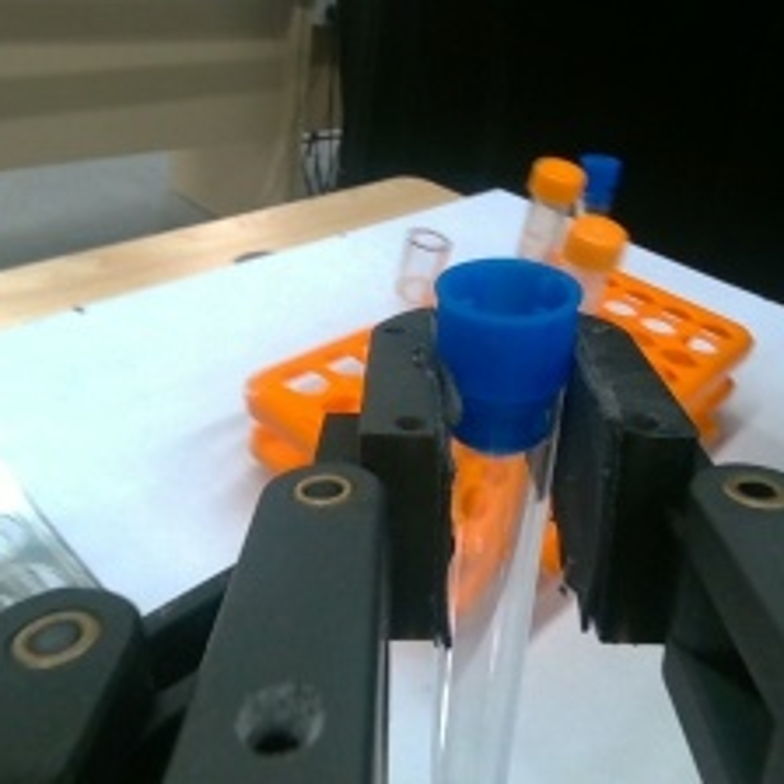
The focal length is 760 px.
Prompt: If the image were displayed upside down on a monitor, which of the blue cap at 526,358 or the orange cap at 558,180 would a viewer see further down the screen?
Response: the orange cap

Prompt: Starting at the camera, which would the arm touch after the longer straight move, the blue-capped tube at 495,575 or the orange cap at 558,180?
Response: the orange cap

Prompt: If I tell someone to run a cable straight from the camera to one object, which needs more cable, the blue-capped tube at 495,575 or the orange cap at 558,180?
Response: the orange cap

